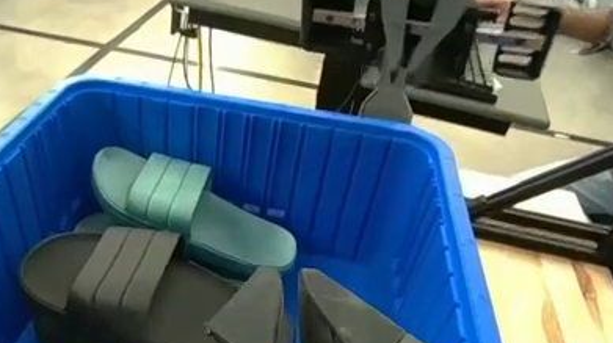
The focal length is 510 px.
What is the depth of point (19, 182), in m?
0.485
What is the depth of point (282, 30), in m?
0.950
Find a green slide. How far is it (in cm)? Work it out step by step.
Position in the image: (151, 190)
Endpoints: (94, 161), (294, 259)
Size in the image = sqrt((294 - 94)**2 + (259 - 161)**2) = 223 px
Real size ~ 25.5 cm
Distance from the camera = focal length * real size / size in the image = 510 * 25.5 / 223 = 58.3 cm
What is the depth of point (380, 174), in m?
0.585
